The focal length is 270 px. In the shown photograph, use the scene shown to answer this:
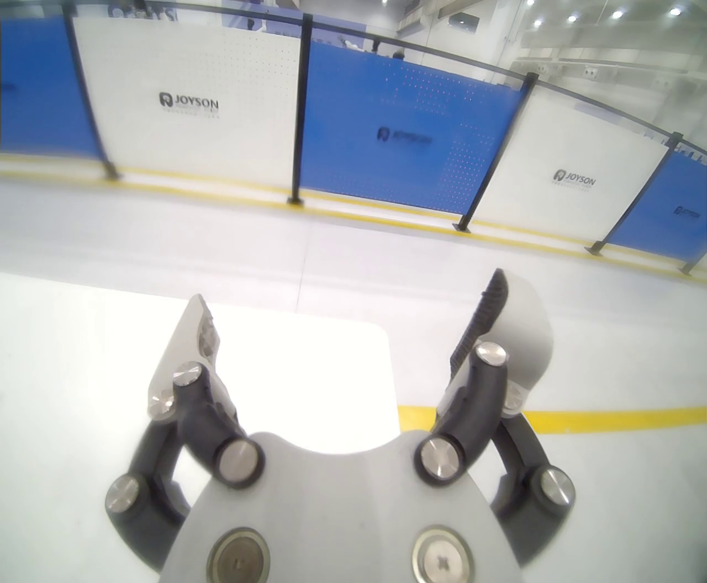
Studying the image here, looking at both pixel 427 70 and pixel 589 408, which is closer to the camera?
pixel 589 408

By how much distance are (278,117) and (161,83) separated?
0.773 meters

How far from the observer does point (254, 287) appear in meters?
1.385

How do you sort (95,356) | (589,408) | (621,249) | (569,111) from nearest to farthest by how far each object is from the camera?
(95,356) → (589,408) → (569,111) → (621,249)

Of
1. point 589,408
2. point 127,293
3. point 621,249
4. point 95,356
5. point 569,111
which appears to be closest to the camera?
point 95,356

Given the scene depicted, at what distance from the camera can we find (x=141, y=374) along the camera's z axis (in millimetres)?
361

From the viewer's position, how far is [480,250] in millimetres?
2031

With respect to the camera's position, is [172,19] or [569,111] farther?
[569,111]

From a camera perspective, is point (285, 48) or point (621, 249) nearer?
point (285, 48)

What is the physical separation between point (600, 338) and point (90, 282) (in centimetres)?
285.4

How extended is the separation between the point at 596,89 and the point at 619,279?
1.596m

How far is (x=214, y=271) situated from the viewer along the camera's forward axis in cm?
142.3

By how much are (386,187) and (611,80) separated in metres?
2.139

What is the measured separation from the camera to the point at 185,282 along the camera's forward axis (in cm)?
133.7

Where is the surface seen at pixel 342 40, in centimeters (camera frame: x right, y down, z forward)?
(-2.9, -146.0, 155.3)

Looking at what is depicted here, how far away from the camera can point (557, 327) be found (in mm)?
1553

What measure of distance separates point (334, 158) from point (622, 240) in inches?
116.14

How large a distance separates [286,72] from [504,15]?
201.6 centimetres

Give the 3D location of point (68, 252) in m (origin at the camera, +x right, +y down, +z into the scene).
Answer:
(-1.506, -0.149, 1.351)

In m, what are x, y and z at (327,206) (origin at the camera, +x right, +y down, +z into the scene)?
(-0.158, -0.577, 2.089)

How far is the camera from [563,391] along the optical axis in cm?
123.8

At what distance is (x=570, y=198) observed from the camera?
2.207 meters

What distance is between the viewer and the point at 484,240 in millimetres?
2139
